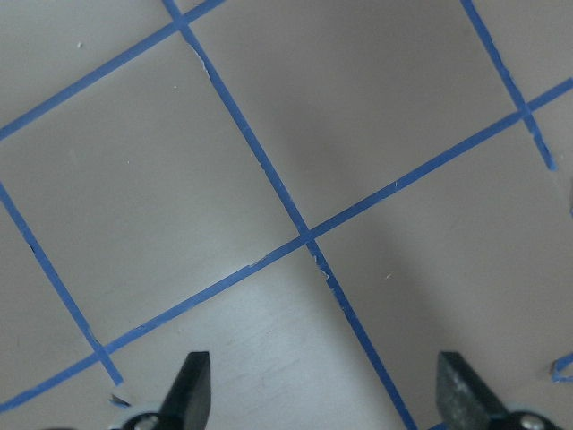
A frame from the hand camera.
[request] Is the point at column 446, row 375 more remote from the camera than the point at column 166, row 89? Write 1 for yes and 0 for no.
[reply] 0
[request] How far off is the point at column 254, row 27 from whoever took this picture, in mm? A rough figure will do.
[reply] about 394mm
[request] What's the depth to the point at column 323, row 331, in mm? A rough figure will do.
[reply] about 418mm
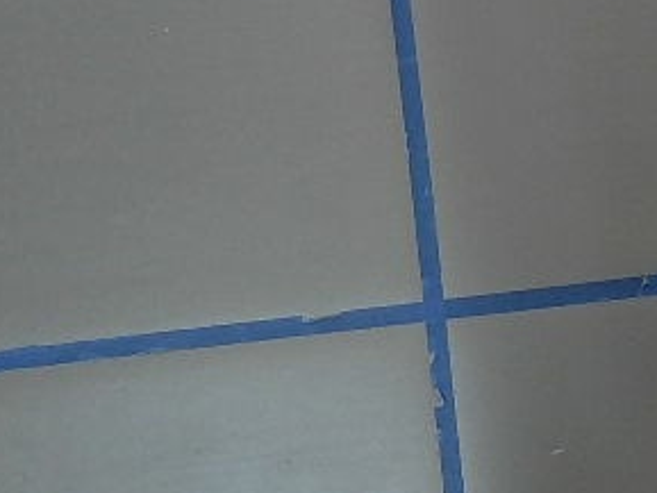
[request] How far off is the point at column 414, row 137 from whoever took this picture, in mm? A rough figure will do.
[reply] about 512mm
[request] What's the depth to the point at column 342, row 162, in mm? A rough figure will do.
[reply] about 515mm
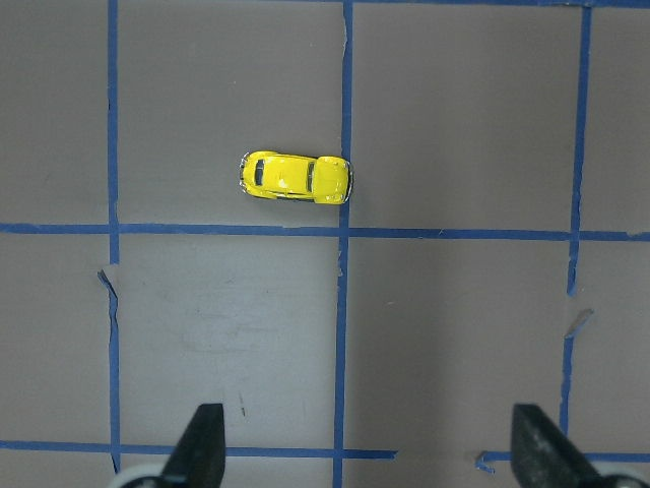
[request] How far off is the point at column 345, row 298 from whoever took this picture, in mm? A rough figure will do.
[reply] about 496mm
[request] What's the depth to the point at column 128, row 339, in mm? A rough figure will do.
[reply] about 499mm
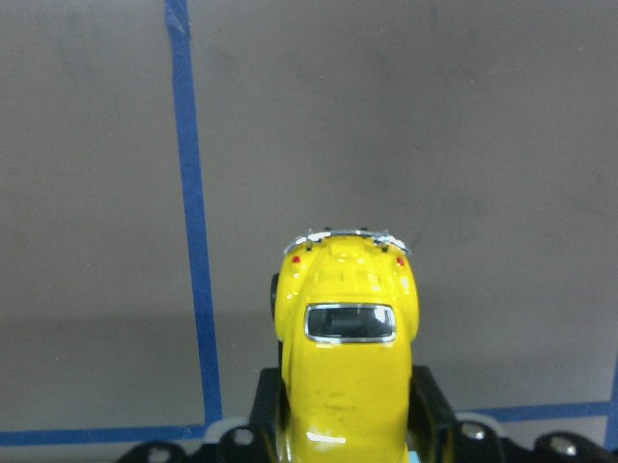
[request] How far off is the point at column 502, row 46 from whoever took this picture, in mm? A rough figure will do.
[reply] about 216mm
[request] What's the depth to the point at column 318, row 390, in mm? A rough figure will do.
[reply] about 132mm
